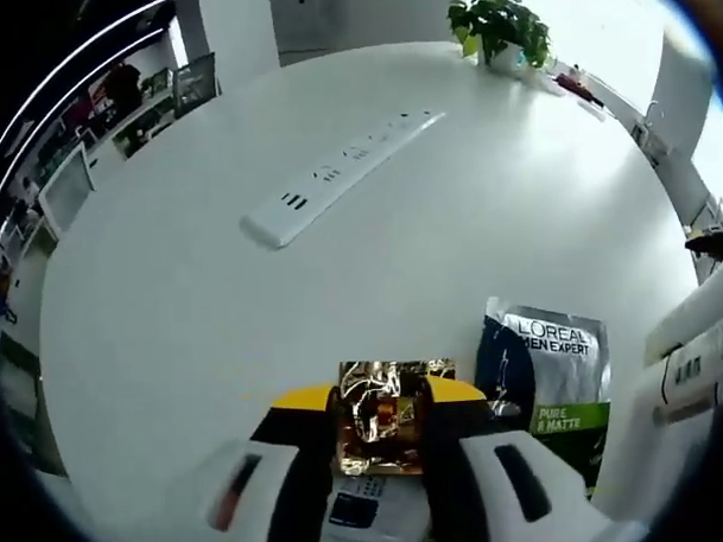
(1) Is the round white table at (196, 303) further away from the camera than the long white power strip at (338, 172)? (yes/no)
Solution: no
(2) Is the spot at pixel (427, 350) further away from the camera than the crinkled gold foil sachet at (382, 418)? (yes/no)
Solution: yes
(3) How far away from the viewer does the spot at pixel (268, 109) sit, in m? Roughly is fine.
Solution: 0.34 m
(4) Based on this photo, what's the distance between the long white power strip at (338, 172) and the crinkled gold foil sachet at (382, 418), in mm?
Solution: 199 mm
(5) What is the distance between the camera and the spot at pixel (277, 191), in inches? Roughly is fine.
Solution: 8 in
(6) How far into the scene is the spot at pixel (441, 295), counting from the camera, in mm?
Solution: 148 mm
